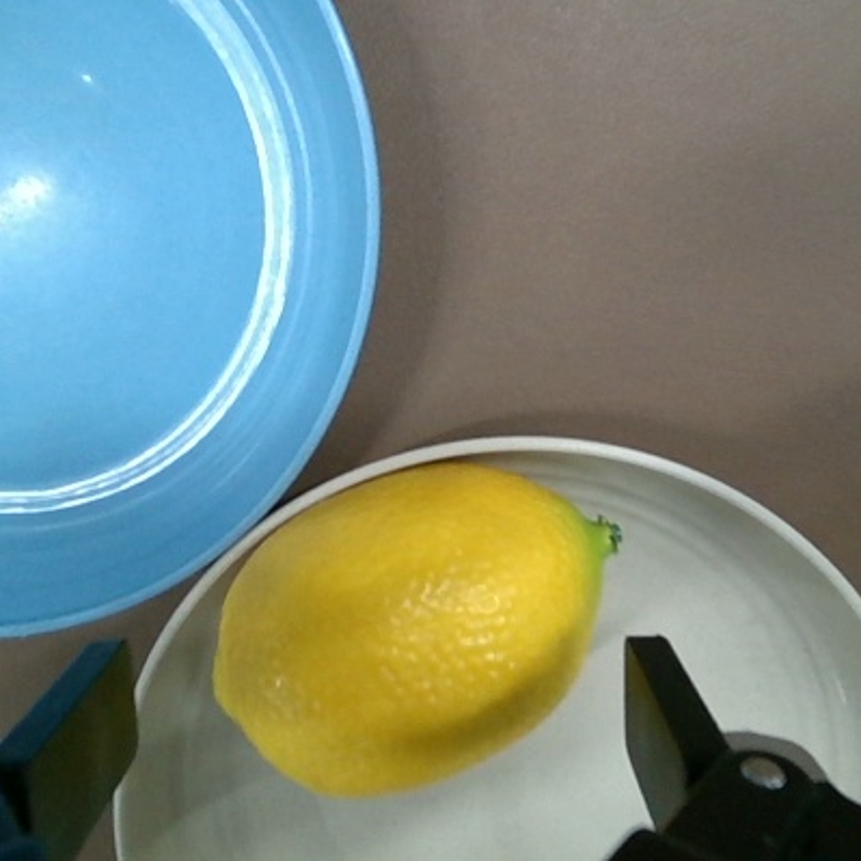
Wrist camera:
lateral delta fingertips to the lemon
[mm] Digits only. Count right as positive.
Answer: 5
